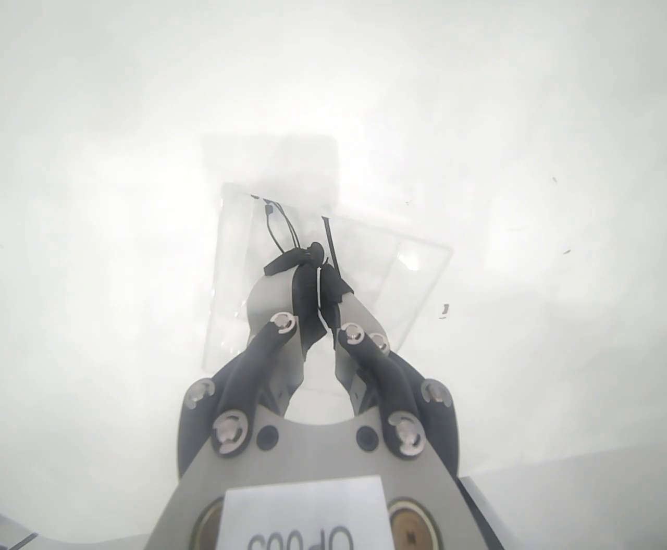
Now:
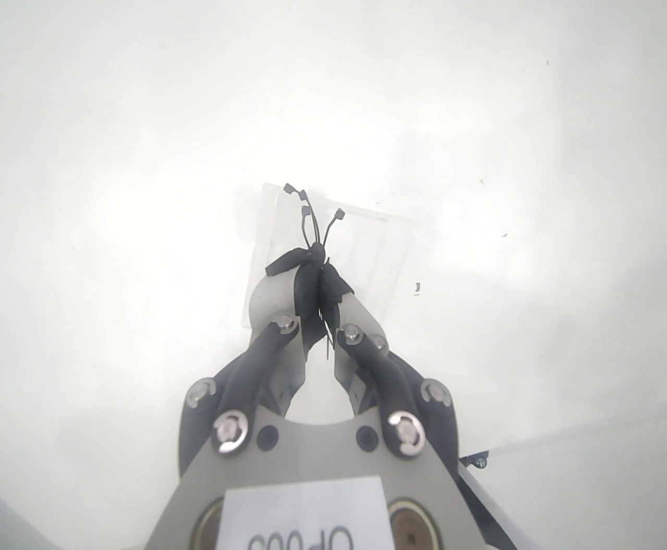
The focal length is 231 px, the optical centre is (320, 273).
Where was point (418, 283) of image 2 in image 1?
[446, 304]
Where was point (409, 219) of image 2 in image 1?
[448, 225]
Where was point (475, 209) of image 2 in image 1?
[535, 216]
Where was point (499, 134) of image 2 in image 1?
[589, 113]
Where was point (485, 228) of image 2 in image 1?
[543, 240]
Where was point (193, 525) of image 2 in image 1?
on the gripper
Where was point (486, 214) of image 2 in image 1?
[547, 223]
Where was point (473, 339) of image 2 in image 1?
[503, 366]
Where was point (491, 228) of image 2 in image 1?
[549, 241]
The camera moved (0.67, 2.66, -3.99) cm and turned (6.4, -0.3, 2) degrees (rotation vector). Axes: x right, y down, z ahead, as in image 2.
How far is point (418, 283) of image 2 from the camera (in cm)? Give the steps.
Match in image 1: (446, 304)
Lens distortion: small
With the camera's turn undone = (446, 304) rotated by (-6.4, 0.3, -2) degrees = (452, 326)
Shift in y = 326 - 283 = 43 px
Pixels from centre = 326 - 273 = 53 px
Depth = (focal length * move down - pixels from centre * move ahead) / shift = (231 * 2.66 - 53 * (-3.99)) / 43 = (614.46 - (-211.47)) / 43 = 825.93 / 43 = 19.2 cm
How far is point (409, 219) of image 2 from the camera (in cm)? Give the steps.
Match in image 1: (448, 225)
Lens distortion: small
With the camera's turn undone = (448, 225) rotated by (-6.4, 0.3, -2) degrees = (446, 247)
Shift in x = 446 - 409 = 37 px
Pixels from centre = 446 - 320 = 126 px
Depth = (focal length * move right - pixels from centre * move ahead) / shift = (231 * 0.67 - 126 * (-3.99)) / 37 = (154.77 - (-502.74)) / 37 = 657.51 / 37 = 17.8 cm
